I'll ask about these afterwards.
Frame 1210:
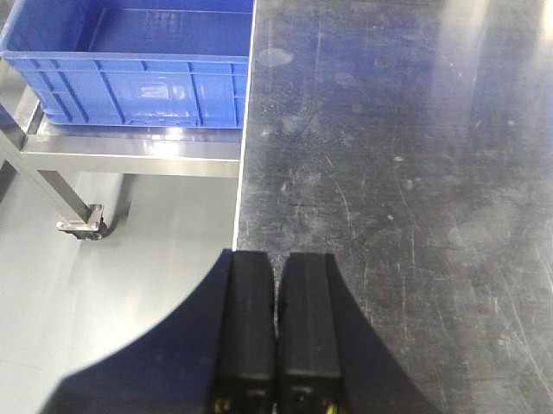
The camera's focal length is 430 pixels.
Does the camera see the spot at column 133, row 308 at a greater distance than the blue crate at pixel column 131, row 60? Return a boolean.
true
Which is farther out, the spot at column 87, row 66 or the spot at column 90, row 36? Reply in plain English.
I think the spot at column 90, row 36.
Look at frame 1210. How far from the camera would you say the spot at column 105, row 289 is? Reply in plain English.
It's 1047 mm away.
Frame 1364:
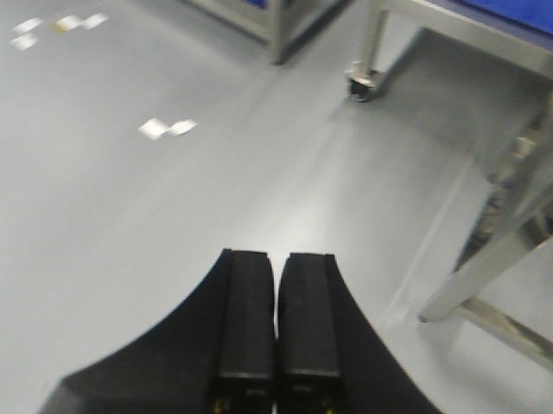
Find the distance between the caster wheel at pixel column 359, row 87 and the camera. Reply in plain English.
1312 mm or so.
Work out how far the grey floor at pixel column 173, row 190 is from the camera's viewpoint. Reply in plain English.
1179 mm.
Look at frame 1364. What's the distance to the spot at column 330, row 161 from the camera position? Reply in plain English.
Estimated at 1240 mm.
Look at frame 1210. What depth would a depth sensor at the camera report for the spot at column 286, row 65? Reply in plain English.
It's 296 mm away.
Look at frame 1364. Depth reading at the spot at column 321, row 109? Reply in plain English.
About 1348 mm from the camera.
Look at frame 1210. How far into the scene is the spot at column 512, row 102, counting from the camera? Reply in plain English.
283 mm, roughly.
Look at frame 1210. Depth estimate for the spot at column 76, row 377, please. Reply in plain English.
Maybe 65 mm.
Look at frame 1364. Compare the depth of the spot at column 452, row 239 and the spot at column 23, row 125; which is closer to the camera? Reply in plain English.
Pretty sure it's the spot at column 452, row 239.
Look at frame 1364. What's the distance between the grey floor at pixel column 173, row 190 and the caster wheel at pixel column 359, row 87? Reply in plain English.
It's about 637 mm.
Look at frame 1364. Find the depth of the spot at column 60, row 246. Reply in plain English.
Estimated at 1070 mm.
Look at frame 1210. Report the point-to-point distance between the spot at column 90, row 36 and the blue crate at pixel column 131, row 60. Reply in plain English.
About 345 mm.
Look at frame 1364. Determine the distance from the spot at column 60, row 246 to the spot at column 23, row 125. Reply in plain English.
About 462 mm apart.
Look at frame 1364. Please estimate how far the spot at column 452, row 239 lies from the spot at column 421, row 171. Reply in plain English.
About 212 mm.
